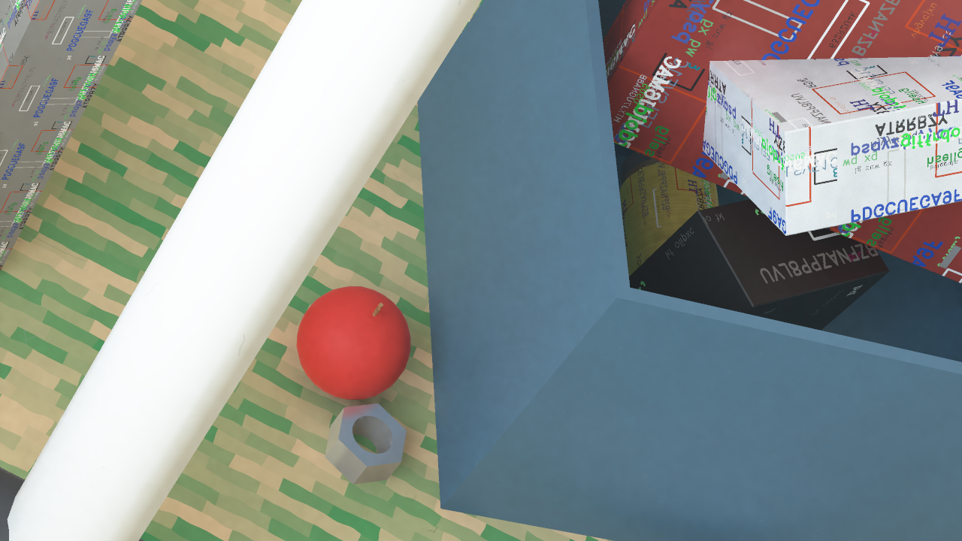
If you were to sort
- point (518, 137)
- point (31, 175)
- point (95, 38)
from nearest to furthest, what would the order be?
1. point (95, 38)
2. point (31, 175)
3. point (518, 137)

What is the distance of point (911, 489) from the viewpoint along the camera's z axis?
1534mm

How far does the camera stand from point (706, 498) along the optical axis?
5.016 ft

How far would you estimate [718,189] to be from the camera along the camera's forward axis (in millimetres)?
1763

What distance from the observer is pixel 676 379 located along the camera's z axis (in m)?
1.427

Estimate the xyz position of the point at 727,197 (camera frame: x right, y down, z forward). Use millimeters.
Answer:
(161, -48, 1762)

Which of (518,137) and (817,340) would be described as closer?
(817,340)

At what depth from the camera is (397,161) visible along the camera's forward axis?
1.658 m

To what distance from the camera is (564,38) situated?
1.495 metres

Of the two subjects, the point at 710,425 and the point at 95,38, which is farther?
the point at 710,425

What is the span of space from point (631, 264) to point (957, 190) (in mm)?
264

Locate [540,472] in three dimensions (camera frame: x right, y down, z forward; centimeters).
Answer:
(3.3, 11.2, 149.5)

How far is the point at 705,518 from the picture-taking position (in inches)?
60.92

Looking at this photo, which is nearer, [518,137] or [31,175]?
[31,175]

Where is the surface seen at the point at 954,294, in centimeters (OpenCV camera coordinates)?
(31.7, 1.6, 180.4)

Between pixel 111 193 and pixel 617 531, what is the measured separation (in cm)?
35.1

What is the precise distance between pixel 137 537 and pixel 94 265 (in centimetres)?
35.8

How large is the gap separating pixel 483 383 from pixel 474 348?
30 millimetres

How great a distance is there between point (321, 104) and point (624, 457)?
0.536 m

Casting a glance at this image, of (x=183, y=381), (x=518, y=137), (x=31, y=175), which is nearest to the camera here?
(x=183, y=381)

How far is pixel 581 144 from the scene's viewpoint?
4.735 feet

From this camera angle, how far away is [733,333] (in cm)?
139.4

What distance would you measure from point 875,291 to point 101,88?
53.1 cm
